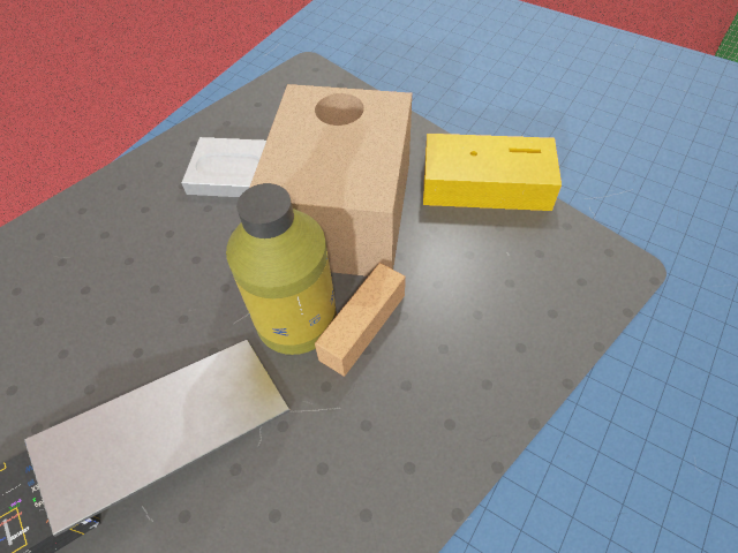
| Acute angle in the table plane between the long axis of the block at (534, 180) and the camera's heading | 82 deg |
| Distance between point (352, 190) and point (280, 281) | 92 mm |
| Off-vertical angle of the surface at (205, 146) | 89 deg |
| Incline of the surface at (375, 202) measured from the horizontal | 0 deg |
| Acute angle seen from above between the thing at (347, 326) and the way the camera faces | 37 deg |
